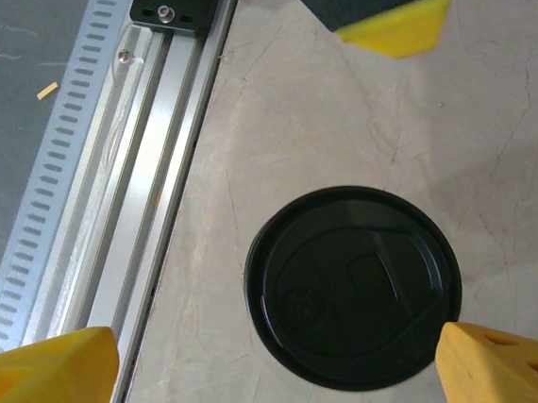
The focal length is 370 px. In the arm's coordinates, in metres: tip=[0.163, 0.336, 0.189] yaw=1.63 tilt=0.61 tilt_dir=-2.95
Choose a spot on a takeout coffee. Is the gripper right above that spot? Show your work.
Takeout coffee: at (351, 286)
Where the gripper would land: (289, 316)
Offset right in the picture ≈ 0.025 m
Offset up in the picture ≈ 0.012 m
Picture right, in the arm's axes = (cos(yaw), sin(yaw)) = (cos(1.63), sin(1.63)) = (-0.059, 0.998)
Picture up, in the arm's axes = (-sin(yaw), cos(yaw)) = (-0.998, -0.059)
Move = offset right · picture right + offset up · picture up = 0.025 · (-0.059, 0.998) + 0.012 · (-0.998, -0.059) = (-0.013, 0.024) m
Goal = tip + move = (0.163, 0.336) + (-0.013, 0.024) = (0.150, 0.360) m
Distance to move = √((-0.013)² + 0.024²) = 0.027 m
Lined up (within 0.02 m)? 0.027 ≥ 0.02, so no
